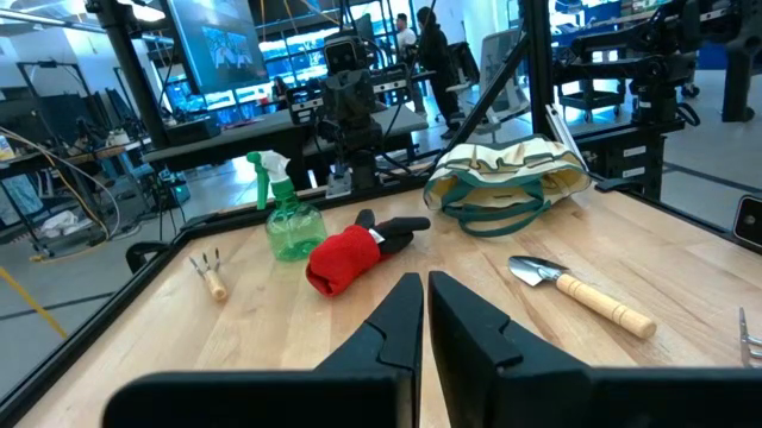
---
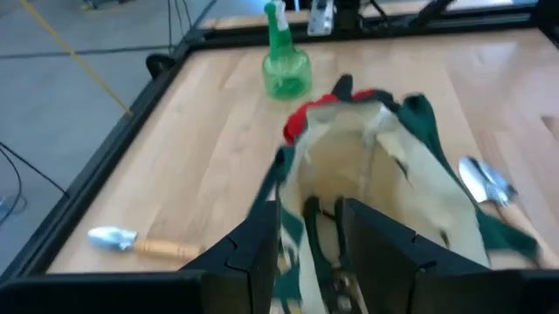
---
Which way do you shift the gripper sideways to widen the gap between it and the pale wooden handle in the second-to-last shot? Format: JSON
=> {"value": "left"}
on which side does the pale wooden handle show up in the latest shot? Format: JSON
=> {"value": "right"}
